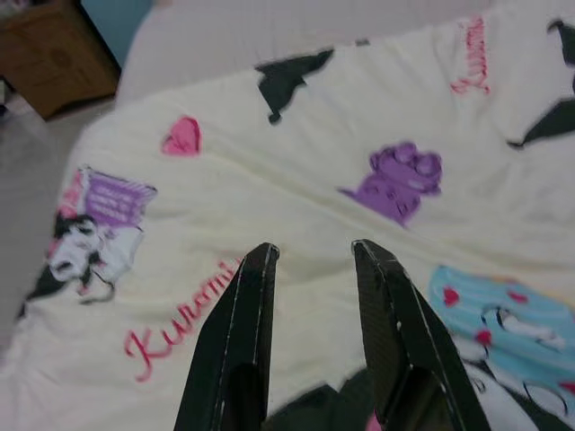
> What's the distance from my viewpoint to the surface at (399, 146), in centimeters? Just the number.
44.0
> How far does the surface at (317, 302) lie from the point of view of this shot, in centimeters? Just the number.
33.7
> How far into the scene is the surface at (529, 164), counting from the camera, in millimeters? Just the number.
387
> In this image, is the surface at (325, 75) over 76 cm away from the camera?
no
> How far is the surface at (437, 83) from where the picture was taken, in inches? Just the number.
19.4
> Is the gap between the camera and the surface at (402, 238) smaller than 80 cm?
yes
